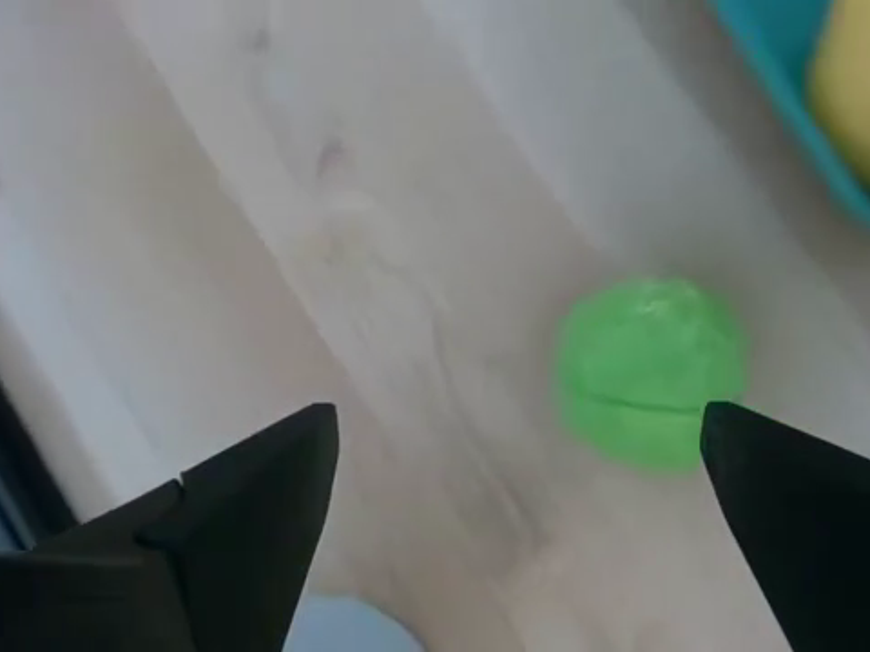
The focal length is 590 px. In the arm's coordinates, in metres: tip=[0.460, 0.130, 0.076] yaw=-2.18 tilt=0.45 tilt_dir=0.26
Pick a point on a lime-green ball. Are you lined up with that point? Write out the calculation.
Lime-green ball: at (649, 370)
Going straight down, the gripper lands at: (568, 399)
Gap right in the image ≈ 0.020 m
Gap up in the image ≈ 0.008 m
Image right, in the arm's axes = (cos(yaw), sin(yaw)) = (cos(-2.18), sin(-2.18)) = (-0.572, -0.820)
Image up, in the arm's axes = (-sin(yaw), cos(yaw)) = (0.820, -0.572)
Move = gap right × image right + gap up × image up = 0.020 × (-0.572, -0.820) + 0.008 × (0.820, -0.572) = (-0.005, -0.021) m
New position = tip + move = (0.460, 0.130) + (-0.005, -0.021) = (0.455, 0.109) m
Length of the move = √((-0.005)² + (-0.021)²) = 0.022 m
Lined up (within 0.02 m)? 0.022 ≥ 0.02, so no
